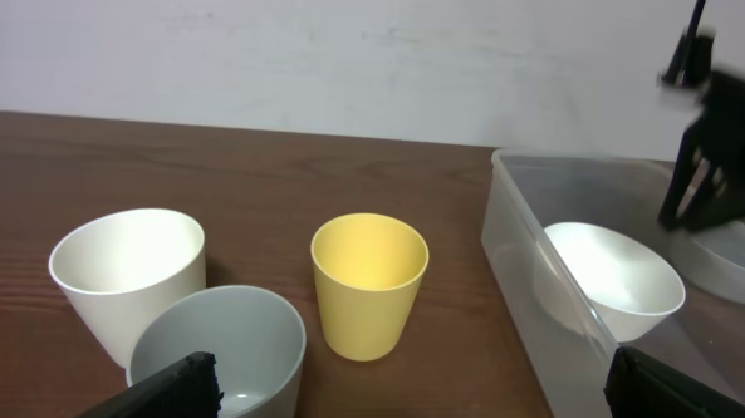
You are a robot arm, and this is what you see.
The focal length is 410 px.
Suppose the white cup at x=127, y=261 gets nudged to the right in the picture; would it end up more centred?
yes
Seen from the camera, to align the gripper with the white cup at x=127, y=261, should I move the gripper right or left?
left
With columns numbered from the left edge, is the column shift that would bring the container at x=733, y=343 to the centre positive or negative?
negative
Which of the image's two halves, left or right, should you print if you want the white bowl at x=630, y=281 out of the print?
left
